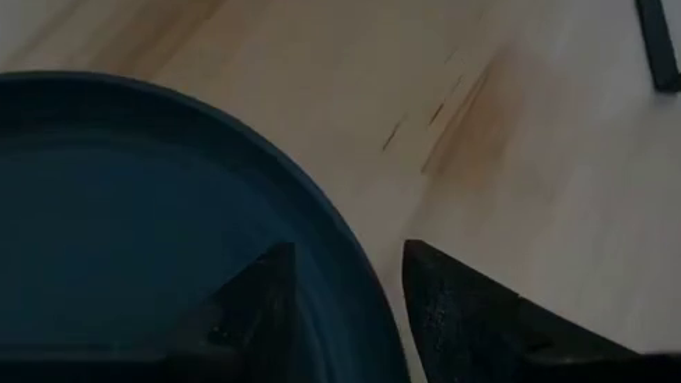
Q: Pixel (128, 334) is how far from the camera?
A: 5.2 inches
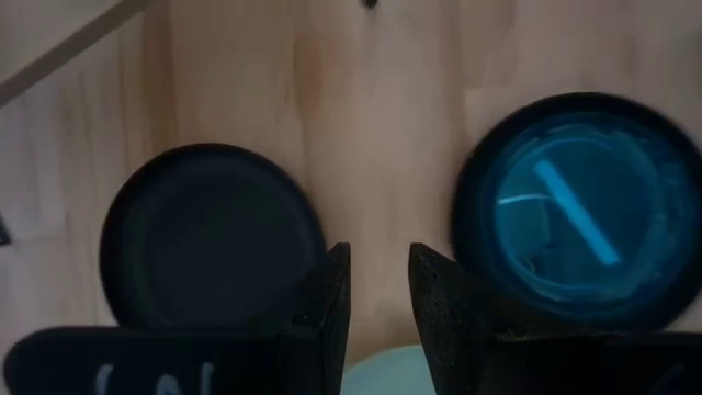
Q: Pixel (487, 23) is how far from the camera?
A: 11.6 inches
